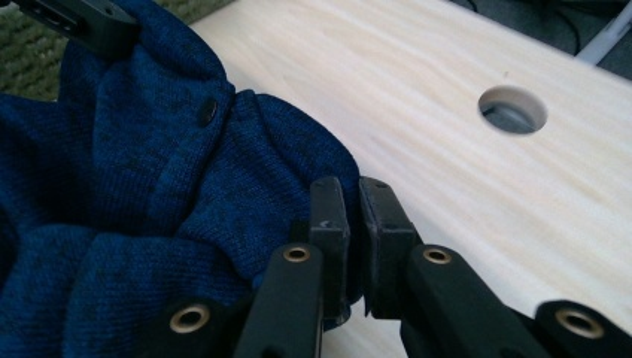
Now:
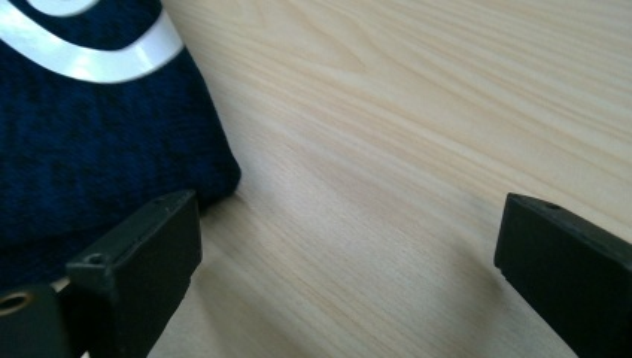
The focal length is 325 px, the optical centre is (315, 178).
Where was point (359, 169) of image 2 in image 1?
out of view
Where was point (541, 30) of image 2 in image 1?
out of view
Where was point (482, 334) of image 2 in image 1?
out of view
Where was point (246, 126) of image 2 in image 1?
out of view
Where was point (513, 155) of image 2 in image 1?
out of view
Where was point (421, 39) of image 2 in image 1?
out of view
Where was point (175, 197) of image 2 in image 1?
on the gripper
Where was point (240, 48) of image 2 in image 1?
out of view
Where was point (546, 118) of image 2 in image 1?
out of view
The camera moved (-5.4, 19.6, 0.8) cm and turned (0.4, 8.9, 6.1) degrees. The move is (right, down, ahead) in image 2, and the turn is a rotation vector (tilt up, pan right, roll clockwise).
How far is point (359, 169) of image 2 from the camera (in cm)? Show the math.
Match in image 1: out of view, so can't triangulate
Depth ≈ 12.2 cm
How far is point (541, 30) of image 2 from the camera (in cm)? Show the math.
Match in image 1: out of view, so can't triangulate
Depth ≈ 16.2 cm
